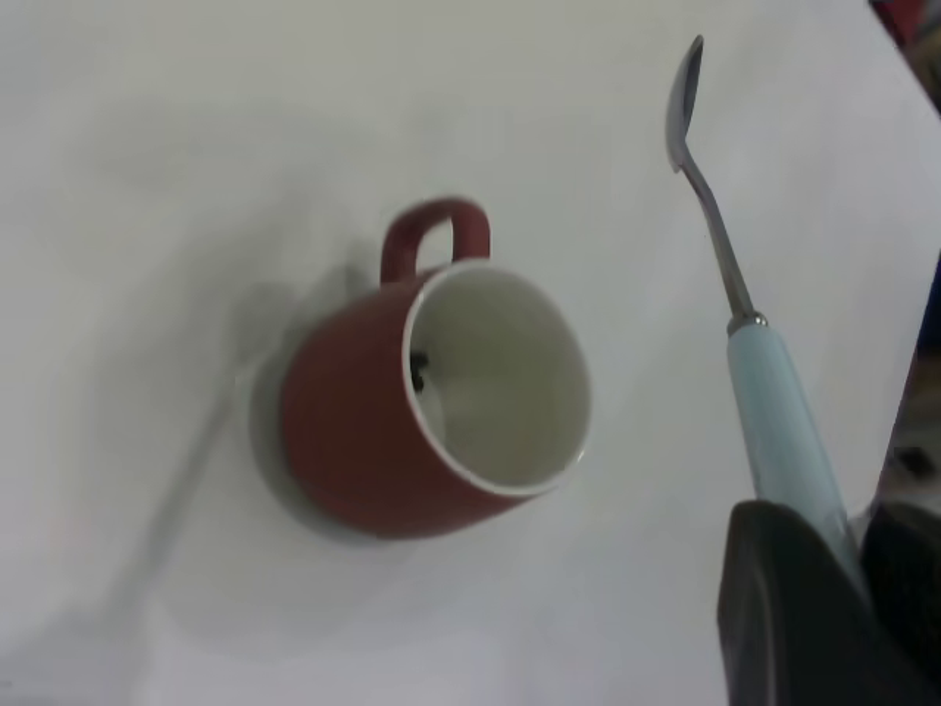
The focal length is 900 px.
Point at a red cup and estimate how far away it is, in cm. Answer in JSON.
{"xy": [435, 403], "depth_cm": 37.6}
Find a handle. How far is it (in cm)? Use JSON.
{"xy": [413, 224], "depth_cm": 35.4}
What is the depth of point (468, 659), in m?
0.370
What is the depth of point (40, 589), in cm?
28.2
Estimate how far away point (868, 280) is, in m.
0.658
